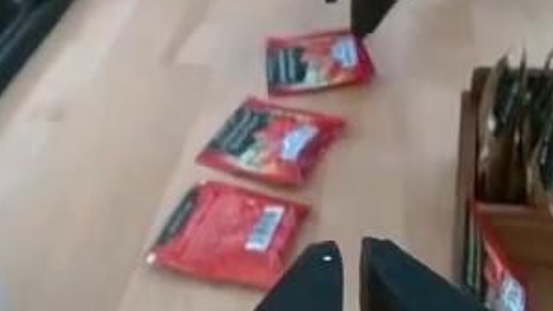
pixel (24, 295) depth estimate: 31.8 cm
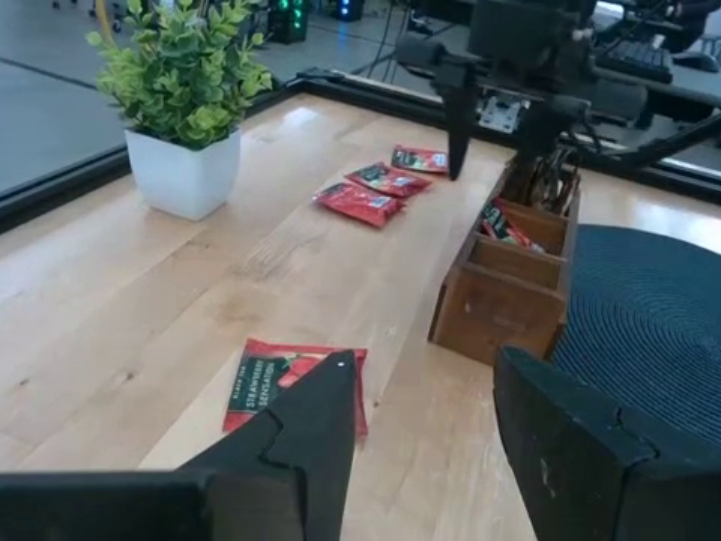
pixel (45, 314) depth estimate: 31.0 cm
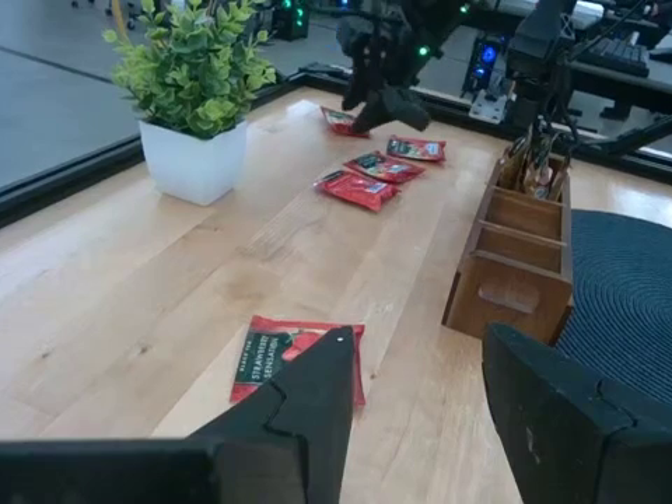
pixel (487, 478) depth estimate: 23.7 cm
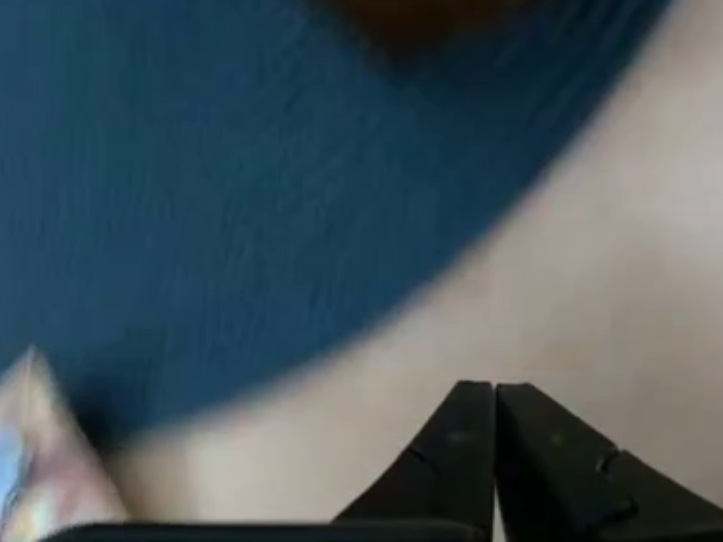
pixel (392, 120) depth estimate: 13.9 cm
